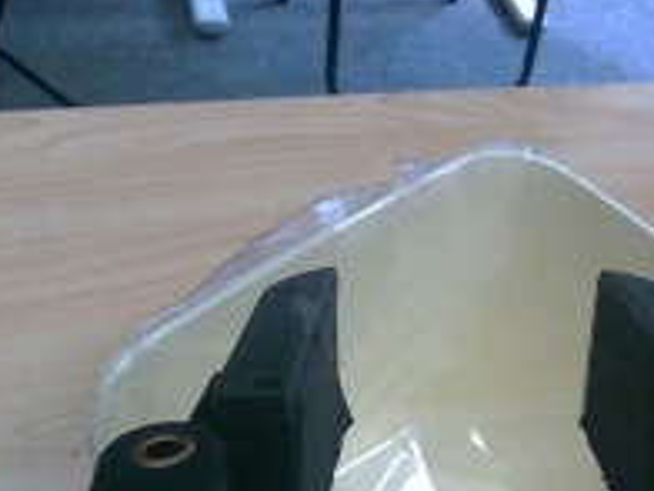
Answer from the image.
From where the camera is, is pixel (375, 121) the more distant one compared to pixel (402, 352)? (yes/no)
Yes
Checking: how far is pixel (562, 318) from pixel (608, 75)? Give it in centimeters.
The distance separating pixel (562, 318) and pixel (608, 75) is roughly 157 cm.
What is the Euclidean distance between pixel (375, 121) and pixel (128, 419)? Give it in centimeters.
The Euclidean distance from pixel (375, 121) to pixel (128, 419) measures 33 cm.
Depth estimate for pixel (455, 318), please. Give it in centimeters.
Judging by eye, pixel (455, 318) is 25 cm from the camera.
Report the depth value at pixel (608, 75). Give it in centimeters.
Measured from the camera, pixel (608, 75) is 164 cm away.
